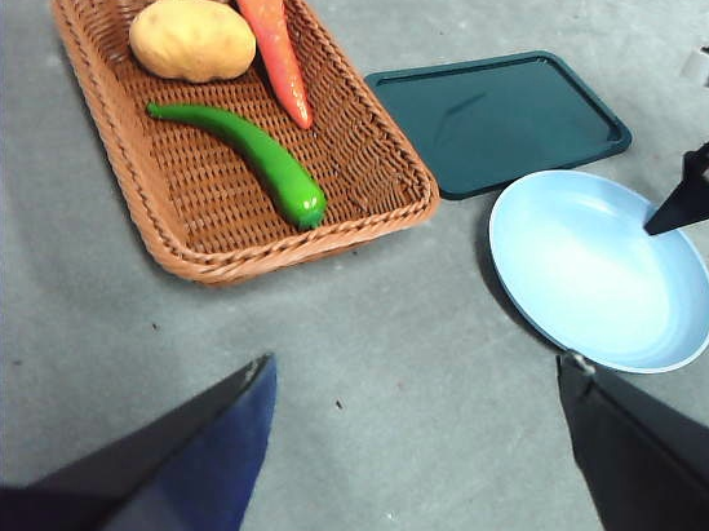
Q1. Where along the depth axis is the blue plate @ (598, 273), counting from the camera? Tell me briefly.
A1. Roughly 50.1 cm.

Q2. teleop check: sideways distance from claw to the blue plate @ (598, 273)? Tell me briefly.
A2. Close to 15.2 cm right.

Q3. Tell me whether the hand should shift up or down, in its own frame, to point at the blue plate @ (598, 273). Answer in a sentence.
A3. In the gripper's own frame, the vertical direction toward the blue plate @ (598, 273) is down.

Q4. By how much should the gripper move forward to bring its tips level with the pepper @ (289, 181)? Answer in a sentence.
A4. I'd say 28.4 cm.

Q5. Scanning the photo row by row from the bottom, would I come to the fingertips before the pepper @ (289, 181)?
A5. Yes.

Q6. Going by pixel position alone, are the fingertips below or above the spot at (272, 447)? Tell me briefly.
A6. In the image, the fingertips are above the spot at (272, 447).

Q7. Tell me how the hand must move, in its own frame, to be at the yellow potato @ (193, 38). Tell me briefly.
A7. Looks like 17.1 cm left, 6.8 cm up and 35.7 cm forward.

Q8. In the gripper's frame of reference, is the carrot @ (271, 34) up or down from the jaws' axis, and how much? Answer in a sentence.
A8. You need 7.1 cm up.

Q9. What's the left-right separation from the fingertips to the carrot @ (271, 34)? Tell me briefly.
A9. Around 12.1 cm left.

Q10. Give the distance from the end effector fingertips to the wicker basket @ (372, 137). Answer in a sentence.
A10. I estimate 34.2 cm.

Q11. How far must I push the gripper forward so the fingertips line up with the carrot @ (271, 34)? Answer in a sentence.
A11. It's 39.7 cm.

